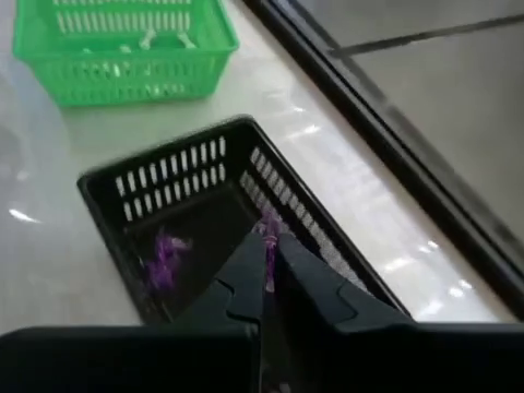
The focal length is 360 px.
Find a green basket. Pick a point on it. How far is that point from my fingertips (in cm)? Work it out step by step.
Where the fingertips would meet: pixel (277, 253), depth: about 10.9 cm
Green basket: pixel (85, 31), depth: about 31.3 cm
Forward = object depth - fingertip depth = 31.3 - 10.9 = 20.4 cm
Right of the fingertips: about -15.0 cm
Down from the fingertips: about -16.2 cm
Total distance = sqrt(forward^2 + right^2 + down^2) = sqrt(20.4^2 + (-15.0)^2 + (-16.2)^2) = 30.1 cm
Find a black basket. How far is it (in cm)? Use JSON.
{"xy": [197, 187], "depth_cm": 24.3}
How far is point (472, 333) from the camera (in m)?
0.04
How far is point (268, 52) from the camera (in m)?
0.36
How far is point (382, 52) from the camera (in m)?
1.92
